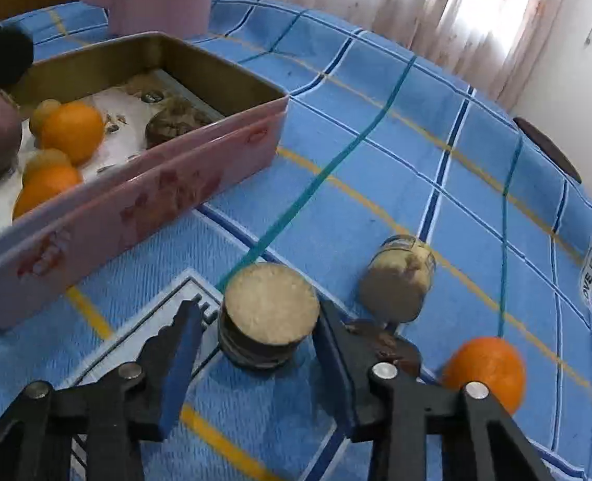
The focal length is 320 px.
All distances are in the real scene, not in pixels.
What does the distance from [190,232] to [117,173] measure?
54mm

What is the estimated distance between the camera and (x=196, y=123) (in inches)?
6.79

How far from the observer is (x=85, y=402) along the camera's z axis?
6.1cm

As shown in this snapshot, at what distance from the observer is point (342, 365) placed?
0.087m

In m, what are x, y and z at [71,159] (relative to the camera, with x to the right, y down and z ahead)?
(-0.124, -0.045, 0.142)

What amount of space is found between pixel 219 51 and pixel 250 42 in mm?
58

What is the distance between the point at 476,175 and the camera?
286mm

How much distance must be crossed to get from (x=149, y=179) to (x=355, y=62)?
0.991 ft

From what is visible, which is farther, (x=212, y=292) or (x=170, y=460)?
(x=212, y=292)

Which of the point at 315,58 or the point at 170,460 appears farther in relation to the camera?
the point at 315,58

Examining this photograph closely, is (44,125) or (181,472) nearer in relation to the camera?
(181,472)

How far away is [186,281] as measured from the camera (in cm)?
13.4

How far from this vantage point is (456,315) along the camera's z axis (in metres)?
0.168

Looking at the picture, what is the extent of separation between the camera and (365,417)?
6.9cm

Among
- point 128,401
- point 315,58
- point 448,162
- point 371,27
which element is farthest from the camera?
point 371,27

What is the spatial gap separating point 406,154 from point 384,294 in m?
0.168

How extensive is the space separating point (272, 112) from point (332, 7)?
1133 millimetres

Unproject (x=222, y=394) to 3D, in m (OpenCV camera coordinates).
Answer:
(-0.026, 0.059, 0.109)

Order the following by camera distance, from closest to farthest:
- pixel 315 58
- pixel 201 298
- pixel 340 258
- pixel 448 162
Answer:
pixel 201 298
pixel 340 258
pixel 448 162
pixel 315 58

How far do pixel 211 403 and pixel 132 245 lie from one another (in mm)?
80

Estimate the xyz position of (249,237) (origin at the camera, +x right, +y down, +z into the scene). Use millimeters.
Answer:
(-23, -2, 160)

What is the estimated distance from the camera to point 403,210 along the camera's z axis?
21.1 cm

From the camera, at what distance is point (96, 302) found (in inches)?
4.45
